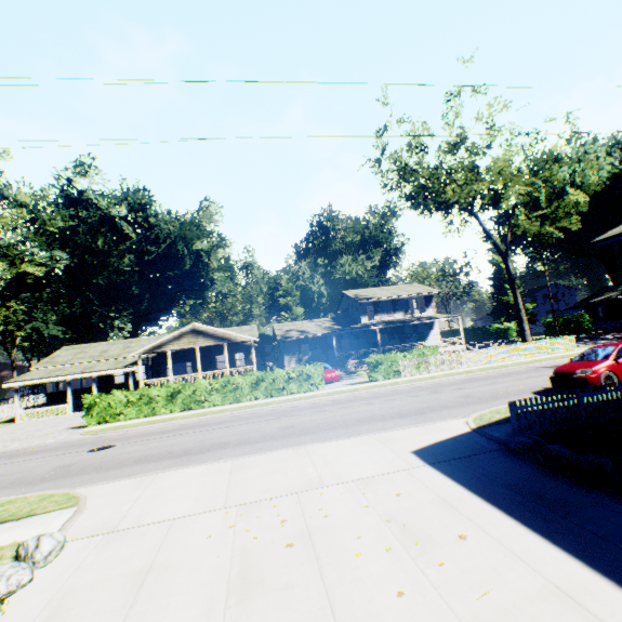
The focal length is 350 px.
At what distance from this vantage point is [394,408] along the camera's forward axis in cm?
1472

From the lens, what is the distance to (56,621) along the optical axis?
4519 millimetres

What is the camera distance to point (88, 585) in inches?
204

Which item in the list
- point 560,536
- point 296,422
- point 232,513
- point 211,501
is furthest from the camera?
point 296,422

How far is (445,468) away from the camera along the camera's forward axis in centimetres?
760

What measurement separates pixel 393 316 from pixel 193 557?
132 ft

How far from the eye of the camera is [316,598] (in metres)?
4.22

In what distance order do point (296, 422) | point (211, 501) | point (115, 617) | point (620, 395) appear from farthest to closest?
point (296, 422) → point (620, 395) → point (211, 501) → point (115, 617)

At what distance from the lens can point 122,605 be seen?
4.64 metres

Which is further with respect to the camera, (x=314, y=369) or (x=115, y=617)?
(x=314, y=369)

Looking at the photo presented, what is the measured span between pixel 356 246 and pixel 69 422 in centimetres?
5062

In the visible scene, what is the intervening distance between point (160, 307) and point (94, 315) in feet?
38.2

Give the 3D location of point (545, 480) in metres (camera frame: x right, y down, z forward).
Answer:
(4.43, 3.21, 6.38)

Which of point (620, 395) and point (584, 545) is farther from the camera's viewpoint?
point (620, 395)

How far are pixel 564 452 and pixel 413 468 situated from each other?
3.01 meters

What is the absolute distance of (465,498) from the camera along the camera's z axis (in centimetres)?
616

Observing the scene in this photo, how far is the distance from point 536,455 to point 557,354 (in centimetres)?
2355

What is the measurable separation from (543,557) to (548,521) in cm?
95

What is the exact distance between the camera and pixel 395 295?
140ft

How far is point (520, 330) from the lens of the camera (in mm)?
28258

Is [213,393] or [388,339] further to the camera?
[388,339]

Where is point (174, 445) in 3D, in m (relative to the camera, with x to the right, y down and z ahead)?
(-5.24, 5.20, 13.51)

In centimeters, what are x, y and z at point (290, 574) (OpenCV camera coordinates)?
(-27, 364, 475)
